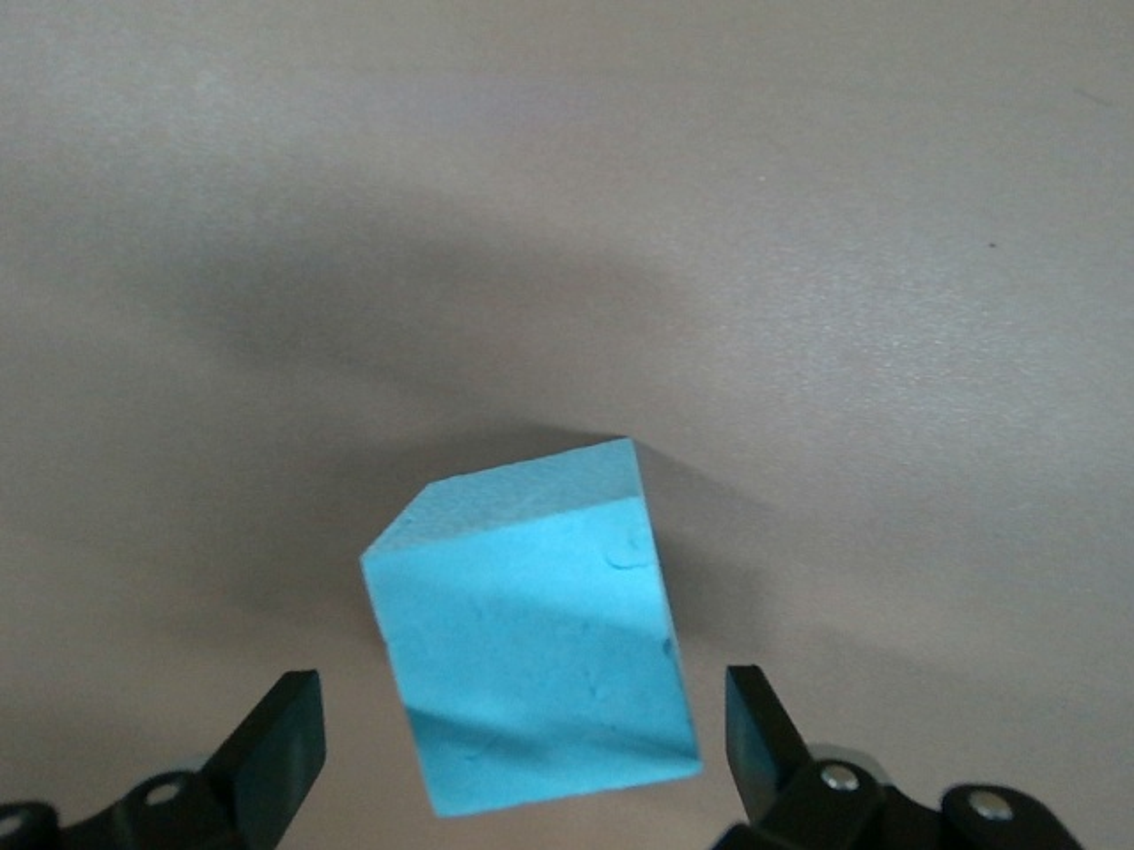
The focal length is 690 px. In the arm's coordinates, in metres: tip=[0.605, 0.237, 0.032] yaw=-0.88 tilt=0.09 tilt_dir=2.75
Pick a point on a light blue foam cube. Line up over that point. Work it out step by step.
Light blue foam cube: at (534, 620)
Spot straight below the gripper: (526, 677)
Gap right in the picture ≈ 0.007 m
Gap up in the picture ≈ 0.028 m
Picture right, in the arm's axes = (cos(yaw), sin(yaw)) = (cos(-0.88), sin(-0.88)) = (0.637, -0.771)
Picture up, in the arm's axes = (-sin(yaw), cos(yaw)) = (0.771, 0.637)
Move = gap right × picture right + gap up × picture up = 0.007 × (0.637, -0.771) + 0.028 × (0.771, 0.637) = (0.026, 0.012) m
New position = tip + move = (0.605, 0.237) + (0.026, 0.012) = (0.631, 0.249) m
Distance to move = √(0.026² + 0.012²) = 0.029 m
Lined up to begin with (within 0.02 m)? 0.029 ≥ 0.02, so no
